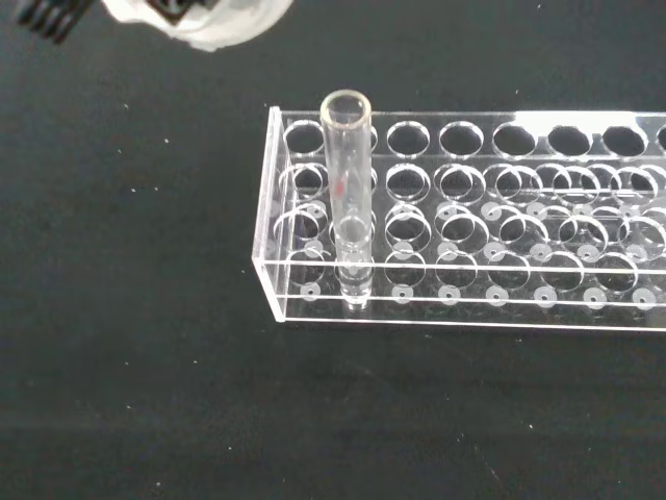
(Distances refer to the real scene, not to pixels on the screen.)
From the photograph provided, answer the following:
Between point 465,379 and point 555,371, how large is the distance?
4.3 centimetres

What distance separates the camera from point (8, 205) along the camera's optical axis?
364 mm

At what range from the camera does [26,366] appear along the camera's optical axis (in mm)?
320

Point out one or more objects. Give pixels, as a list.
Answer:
- clear rectangular plastic rack [458,240]

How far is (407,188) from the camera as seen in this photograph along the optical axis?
0.995ft

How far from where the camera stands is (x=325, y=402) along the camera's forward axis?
30.6 cm

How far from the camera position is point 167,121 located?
1.275 feet

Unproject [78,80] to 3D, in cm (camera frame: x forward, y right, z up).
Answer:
(40.6, -16.3, 10.8)

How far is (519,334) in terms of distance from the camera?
0.318 metres

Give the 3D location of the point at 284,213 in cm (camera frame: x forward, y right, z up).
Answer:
(29.7, -2.4, 1.8)

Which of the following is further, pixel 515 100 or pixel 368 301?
pixel 515 100

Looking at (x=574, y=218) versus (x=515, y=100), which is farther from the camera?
(x=515, y=100)

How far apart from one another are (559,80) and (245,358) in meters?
0.252

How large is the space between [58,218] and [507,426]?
0.862 feet

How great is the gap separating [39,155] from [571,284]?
30.8 cm

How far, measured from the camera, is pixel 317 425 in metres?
0.301

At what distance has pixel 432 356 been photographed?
314 mm

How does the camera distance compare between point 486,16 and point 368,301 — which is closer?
point 368,301
